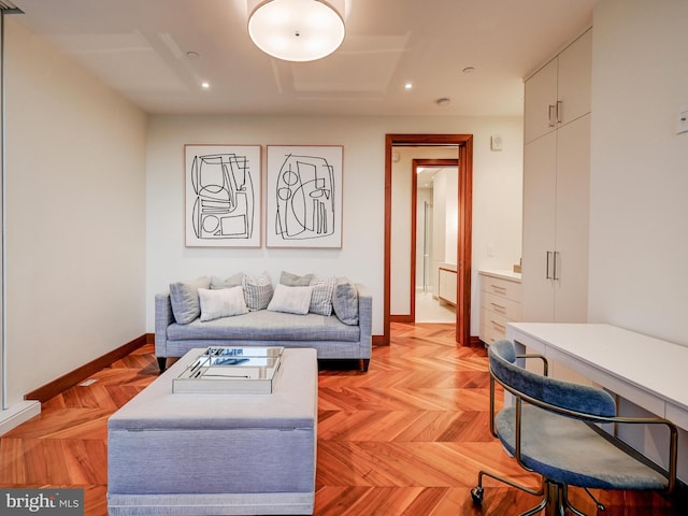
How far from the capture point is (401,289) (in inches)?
186

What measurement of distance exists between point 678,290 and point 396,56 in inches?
88.1

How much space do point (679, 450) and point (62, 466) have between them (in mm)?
2794

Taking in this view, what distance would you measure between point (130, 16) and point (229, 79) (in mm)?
826

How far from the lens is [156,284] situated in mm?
3607

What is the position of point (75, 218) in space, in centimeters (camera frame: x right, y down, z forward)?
(-216, -32, 257)

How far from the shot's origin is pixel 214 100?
318cm

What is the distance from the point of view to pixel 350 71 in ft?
8.61

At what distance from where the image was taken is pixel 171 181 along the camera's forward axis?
11.7ft

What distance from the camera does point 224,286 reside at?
3277 millimetres

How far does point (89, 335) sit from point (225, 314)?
44.1 inches

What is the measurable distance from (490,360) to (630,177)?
1.28 meters

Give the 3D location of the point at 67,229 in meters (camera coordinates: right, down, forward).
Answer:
(-2.16, -0.22, 2.48)

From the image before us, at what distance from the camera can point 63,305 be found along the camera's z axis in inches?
97.1

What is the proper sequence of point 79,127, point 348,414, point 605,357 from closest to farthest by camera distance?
1. point 605,357
2. point 348,414
3. point 79,127

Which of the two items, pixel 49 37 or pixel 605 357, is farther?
pixel 49 37

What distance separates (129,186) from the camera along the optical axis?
3268 mm

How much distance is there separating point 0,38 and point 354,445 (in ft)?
10.7

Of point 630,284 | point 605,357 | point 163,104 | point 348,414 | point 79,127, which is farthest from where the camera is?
point 163,104

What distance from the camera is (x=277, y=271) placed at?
362 cm

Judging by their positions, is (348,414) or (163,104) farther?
(163,104)

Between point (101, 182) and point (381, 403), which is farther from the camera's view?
point (101, 182)

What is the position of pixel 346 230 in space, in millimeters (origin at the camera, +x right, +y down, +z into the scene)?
(31, -312, 3625)
